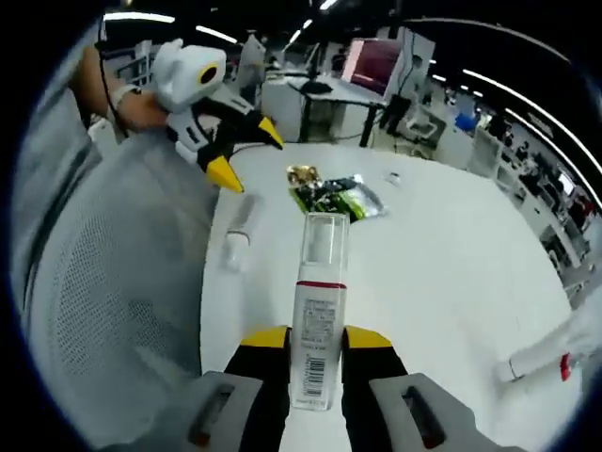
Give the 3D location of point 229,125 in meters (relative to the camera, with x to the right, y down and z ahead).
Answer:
(-0.113, -0.147, 0.219)

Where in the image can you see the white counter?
(451,273)

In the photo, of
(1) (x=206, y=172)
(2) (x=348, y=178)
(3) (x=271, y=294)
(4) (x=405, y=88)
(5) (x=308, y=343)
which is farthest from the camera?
(4) (x=405, y=88)

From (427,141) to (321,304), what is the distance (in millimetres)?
3199

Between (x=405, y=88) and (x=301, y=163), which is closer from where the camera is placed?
(x=301, y=163)

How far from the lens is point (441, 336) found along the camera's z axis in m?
0.20

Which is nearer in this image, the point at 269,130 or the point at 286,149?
the point at 269,130

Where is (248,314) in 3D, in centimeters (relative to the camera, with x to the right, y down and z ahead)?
(-7.0, 8.3, 19.4)

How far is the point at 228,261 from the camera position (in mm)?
209

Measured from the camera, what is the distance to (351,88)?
0.56m

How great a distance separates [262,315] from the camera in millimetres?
196

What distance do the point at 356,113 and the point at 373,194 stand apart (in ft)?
5.65

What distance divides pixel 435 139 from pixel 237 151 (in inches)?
117.36

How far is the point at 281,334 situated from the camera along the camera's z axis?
91mm

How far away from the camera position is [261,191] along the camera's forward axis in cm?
32.7

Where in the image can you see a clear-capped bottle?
(318,320)

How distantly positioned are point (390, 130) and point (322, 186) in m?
3.34

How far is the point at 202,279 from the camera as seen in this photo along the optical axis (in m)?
0.23

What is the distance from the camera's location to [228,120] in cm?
20.9
